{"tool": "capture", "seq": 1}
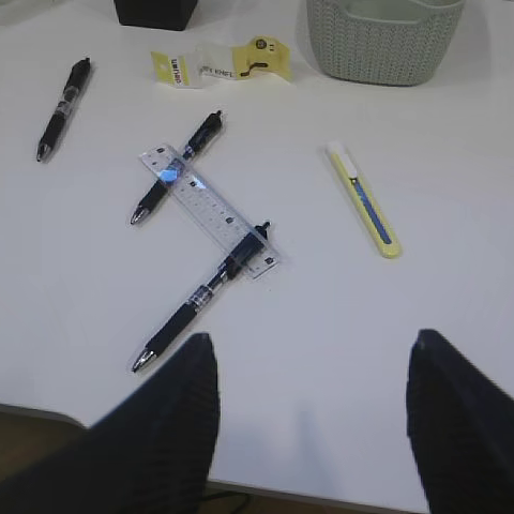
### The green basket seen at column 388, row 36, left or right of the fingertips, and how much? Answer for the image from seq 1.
3.1 inches to the right

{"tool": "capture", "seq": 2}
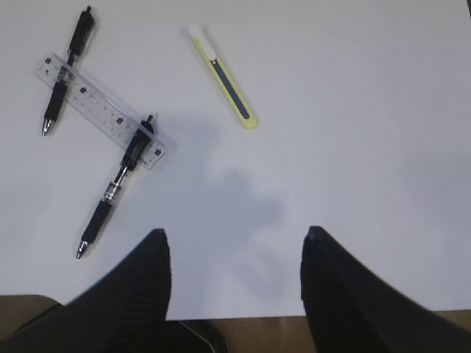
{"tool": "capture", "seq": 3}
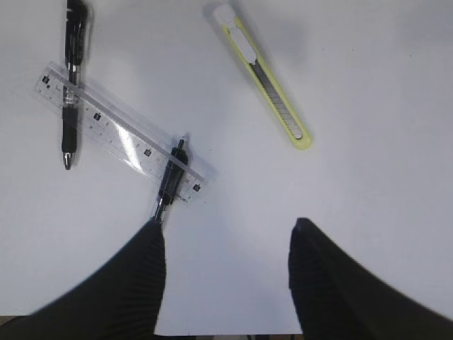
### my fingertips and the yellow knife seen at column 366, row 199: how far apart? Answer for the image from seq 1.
12.5 inches

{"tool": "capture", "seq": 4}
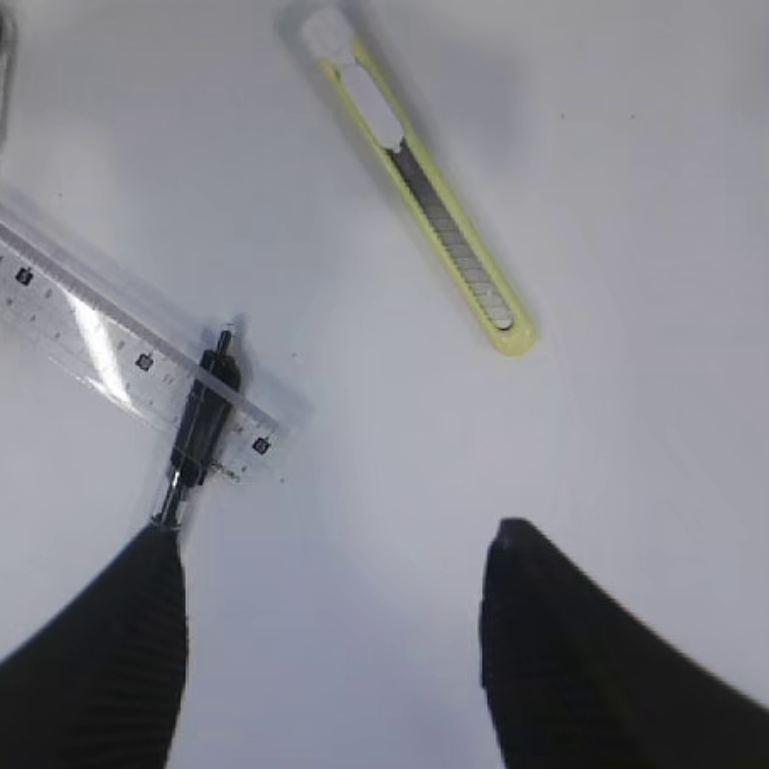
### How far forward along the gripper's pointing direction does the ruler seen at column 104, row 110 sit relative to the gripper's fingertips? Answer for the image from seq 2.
9.7 inches

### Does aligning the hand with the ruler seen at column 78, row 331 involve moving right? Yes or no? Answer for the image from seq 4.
no

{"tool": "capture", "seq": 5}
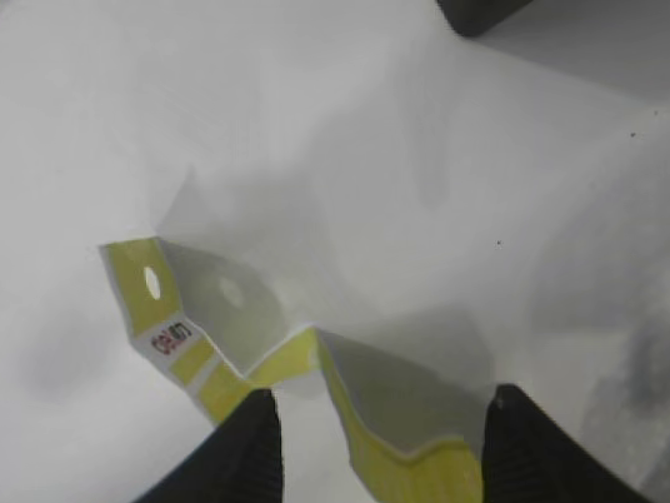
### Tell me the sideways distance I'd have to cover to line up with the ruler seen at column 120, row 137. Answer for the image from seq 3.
3.2 inches to the left

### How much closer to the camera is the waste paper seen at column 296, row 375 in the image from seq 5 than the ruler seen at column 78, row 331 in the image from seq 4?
4.8 inches

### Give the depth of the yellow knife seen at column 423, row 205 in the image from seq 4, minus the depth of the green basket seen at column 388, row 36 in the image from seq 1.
-8.3 inches

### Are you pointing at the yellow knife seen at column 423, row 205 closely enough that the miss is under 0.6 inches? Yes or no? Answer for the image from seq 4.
no

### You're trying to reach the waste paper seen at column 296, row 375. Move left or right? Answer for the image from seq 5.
left

